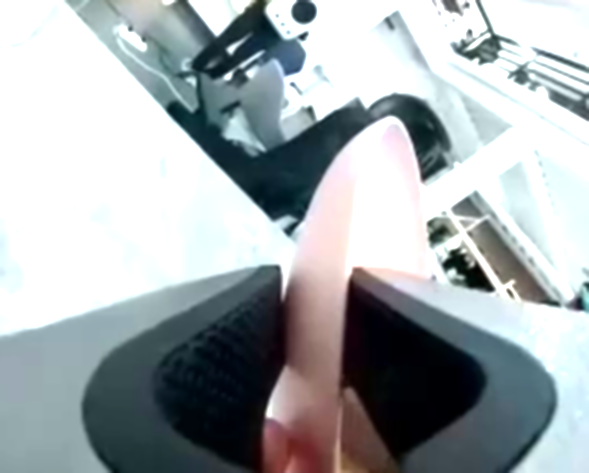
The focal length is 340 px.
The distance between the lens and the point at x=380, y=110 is 82 cm.
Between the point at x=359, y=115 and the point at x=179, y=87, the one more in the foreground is the point at x=359, y=115.
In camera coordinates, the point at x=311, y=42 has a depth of 319 cm.
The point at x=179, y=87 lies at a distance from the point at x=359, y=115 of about 181 cm.
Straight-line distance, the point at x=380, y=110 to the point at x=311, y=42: 291 cm.
